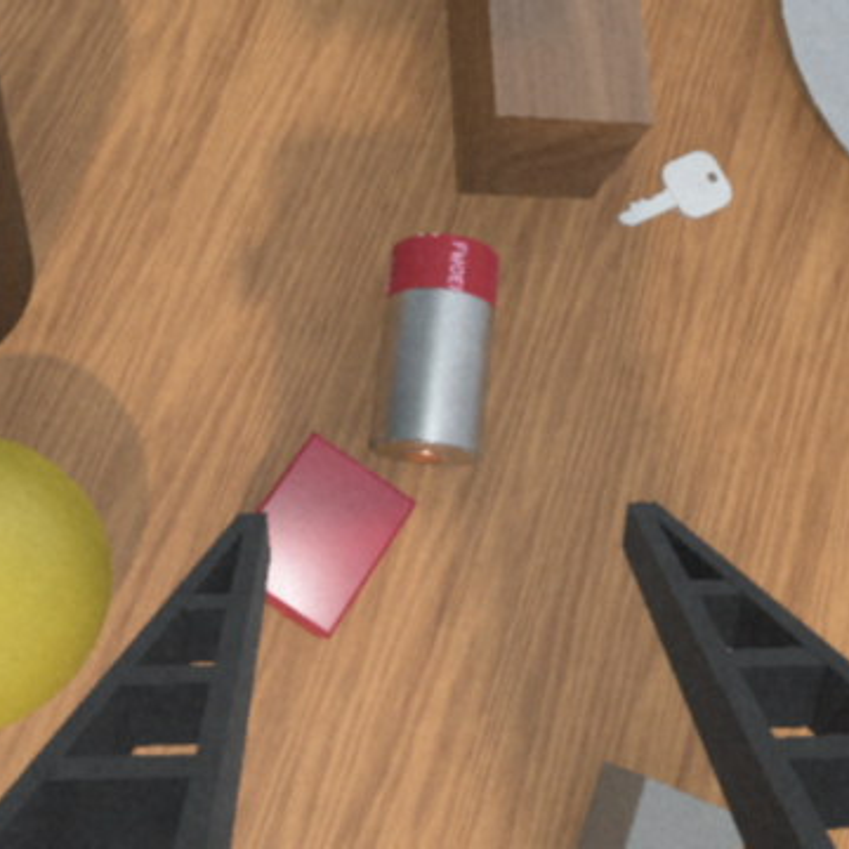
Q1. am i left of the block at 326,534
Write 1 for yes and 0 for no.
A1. 0

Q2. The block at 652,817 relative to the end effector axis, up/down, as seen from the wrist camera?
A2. 13.2 cm down.

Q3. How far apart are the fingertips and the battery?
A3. ~13.6 cm.

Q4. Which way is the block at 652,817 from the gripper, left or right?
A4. Right.

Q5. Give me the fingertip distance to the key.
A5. ~23.1 cm.

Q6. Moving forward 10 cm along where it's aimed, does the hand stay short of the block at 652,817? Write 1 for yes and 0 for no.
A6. 0

